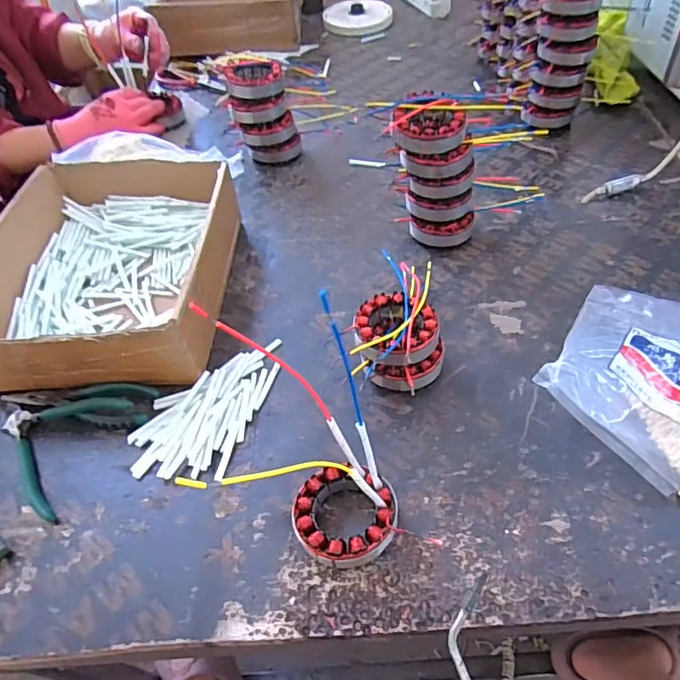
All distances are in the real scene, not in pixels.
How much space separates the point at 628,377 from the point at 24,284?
2.200ft

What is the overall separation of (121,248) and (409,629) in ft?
1.955

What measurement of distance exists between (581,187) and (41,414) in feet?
2.480

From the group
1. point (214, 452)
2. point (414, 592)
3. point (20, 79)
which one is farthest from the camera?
point (20, 79)

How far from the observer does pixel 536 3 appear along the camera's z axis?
783 millimetres

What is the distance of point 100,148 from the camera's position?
0.757m

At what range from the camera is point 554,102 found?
83.4 centimetres

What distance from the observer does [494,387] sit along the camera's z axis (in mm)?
517

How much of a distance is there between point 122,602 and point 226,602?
86 mm

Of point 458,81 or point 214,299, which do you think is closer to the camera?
point 214,299

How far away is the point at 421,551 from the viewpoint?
0.402 metres

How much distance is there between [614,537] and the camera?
15.26 inches

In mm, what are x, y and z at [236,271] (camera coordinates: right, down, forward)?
(-131, -83, 693)

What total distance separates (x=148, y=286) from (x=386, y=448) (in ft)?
1.236

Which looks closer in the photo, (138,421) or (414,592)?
(414,592)

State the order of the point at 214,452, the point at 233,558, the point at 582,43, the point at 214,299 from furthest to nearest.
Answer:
the point at 582,43 → the point at 214,299 → the point at 214,452 → the point at 233,558

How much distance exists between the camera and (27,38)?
3.397 feet

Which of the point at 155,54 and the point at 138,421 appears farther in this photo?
the point at 155,54

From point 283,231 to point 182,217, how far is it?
13.3 cm

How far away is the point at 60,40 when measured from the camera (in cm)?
104.3

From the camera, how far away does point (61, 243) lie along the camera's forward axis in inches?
27.35

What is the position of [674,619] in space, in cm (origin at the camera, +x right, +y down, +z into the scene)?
(26.7, 22.2, 34.8)

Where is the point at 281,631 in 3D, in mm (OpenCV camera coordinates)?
(-45, 231, 373)
